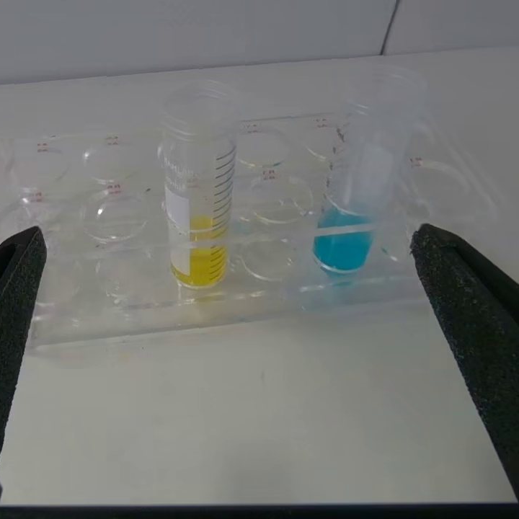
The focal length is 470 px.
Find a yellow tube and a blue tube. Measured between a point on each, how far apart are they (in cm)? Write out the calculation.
Yellow tube: pixel (200, 187), depth ≈ 18.6 cm
Blue tube: pixel (357, 187), depth ≈ 20.2 cm
Difference across the image ≈ 6.9 cm
Depth difference = 20.2 − 18.6 = 1.6 cm
Distance = √(difference across the image² + depth difference²) = √(6.9² + 1.6²) = 7.1 cm
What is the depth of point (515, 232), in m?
0.300
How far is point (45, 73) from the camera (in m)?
0.402
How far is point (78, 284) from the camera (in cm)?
27.1
